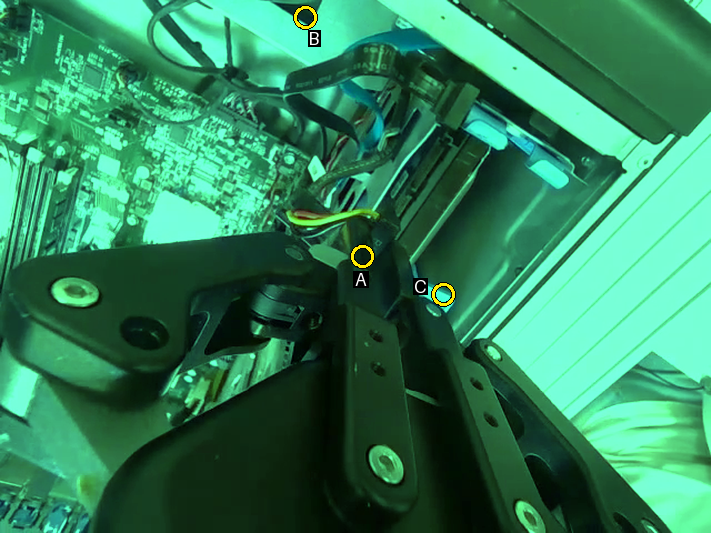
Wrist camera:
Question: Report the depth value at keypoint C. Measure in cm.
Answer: 20.1 centimetres

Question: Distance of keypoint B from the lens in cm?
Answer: 19.0 centimetres

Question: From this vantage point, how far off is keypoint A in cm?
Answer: 13.6 centimetres

